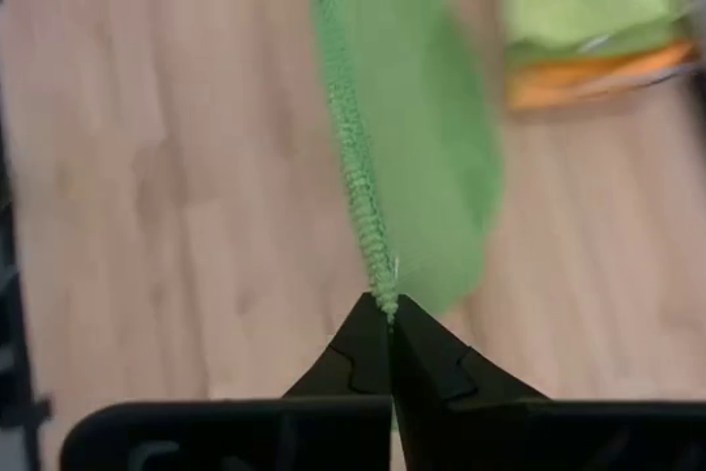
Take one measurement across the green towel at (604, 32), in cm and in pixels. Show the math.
Actual size ≈ 16.0 cm
Edges: (509, 32), (681, 32)
Size in pixels = 681 - 509 = 172 px
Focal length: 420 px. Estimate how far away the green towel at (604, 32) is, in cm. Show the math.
Depth = focal length × actual size / size in pixels = 420 × 16.0 / 172 = 39.1 cm
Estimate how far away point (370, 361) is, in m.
0.069
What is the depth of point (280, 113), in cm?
46.0
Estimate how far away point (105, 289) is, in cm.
45.9
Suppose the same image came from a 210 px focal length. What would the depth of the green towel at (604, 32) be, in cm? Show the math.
Depth = focal length × actual size / size in pixels = 210 × 16.0 / 172 = 19.5 cm
